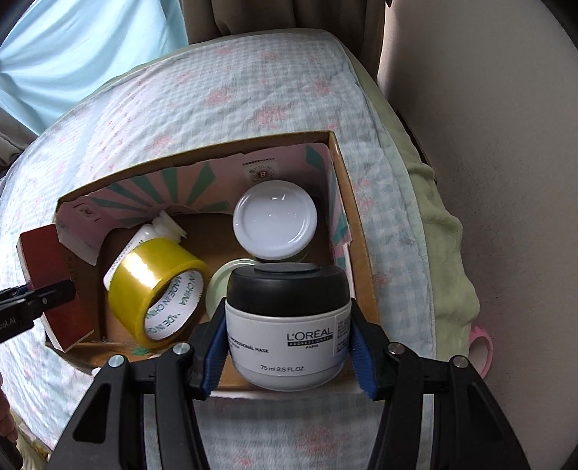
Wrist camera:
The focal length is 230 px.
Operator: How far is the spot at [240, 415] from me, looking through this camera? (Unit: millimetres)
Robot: The spot at [240, 415] sits about 170 millimetres away.
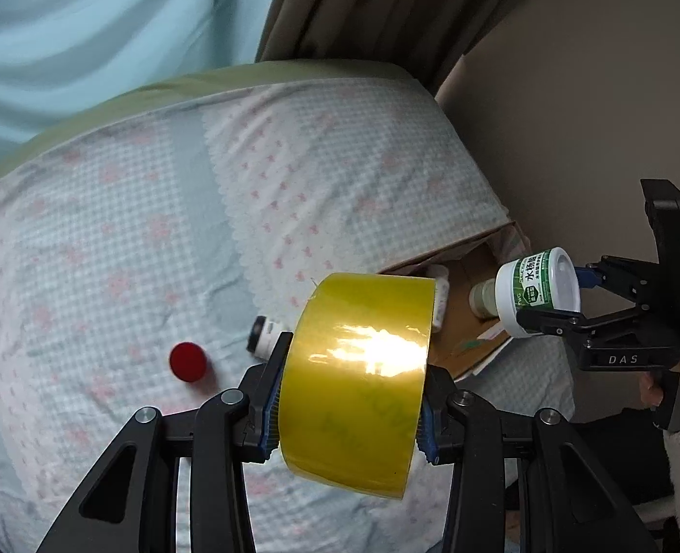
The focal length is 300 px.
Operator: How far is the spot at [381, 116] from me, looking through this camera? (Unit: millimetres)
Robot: The spot at [381, 116] sits about 583 millimetres away.
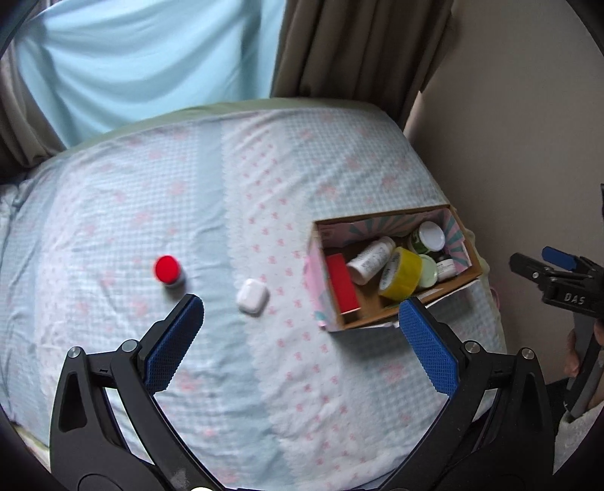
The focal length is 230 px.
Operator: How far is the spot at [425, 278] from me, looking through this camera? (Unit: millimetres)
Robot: The spot at [425, 278] sits about 399 millimetres away.
